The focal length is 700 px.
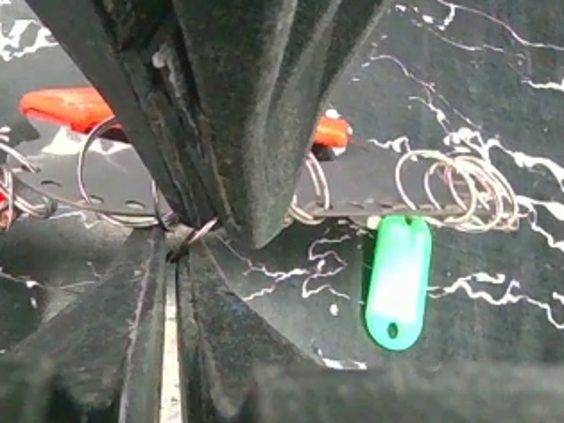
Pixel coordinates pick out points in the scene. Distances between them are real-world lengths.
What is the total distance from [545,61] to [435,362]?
0.15 metres

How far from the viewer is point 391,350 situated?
0.822 ft

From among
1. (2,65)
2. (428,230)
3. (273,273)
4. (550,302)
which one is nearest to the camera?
(2,65)

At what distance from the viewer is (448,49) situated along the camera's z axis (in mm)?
304

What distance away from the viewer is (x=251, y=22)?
7.5 centimetres

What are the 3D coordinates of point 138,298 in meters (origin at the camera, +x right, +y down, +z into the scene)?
(-0.022, 0.013, 0.107)

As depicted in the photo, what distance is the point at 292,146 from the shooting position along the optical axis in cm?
12.1

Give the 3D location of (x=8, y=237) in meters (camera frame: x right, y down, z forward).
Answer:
(-0.079, 0.008, 0.196)

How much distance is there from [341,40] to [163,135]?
3.6 centimetres

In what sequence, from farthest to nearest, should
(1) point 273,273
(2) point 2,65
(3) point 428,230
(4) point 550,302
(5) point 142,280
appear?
(4) point 550,302
(3) point 428,230
(1) point 273,273
(2) point 2,65
(5) point 142,280

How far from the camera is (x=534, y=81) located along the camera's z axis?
12.74 inches

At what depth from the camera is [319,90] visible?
0.406 ft

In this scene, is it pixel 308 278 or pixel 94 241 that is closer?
pixel 94 241

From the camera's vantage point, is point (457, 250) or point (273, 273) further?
point (457, 250)

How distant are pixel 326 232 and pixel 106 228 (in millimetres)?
78

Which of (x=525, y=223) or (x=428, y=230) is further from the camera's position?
(x=525, y=223)

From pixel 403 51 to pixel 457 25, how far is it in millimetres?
35

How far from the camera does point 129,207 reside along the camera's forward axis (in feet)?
0.54

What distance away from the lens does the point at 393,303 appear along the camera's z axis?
25.2 centimetres

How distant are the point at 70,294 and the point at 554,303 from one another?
0.19m

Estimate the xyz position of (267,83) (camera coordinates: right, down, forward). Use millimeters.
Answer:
(-2, -16, 87)

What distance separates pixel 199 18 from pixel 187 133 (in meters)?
0.03

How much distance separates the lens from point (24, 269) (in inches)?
7.73
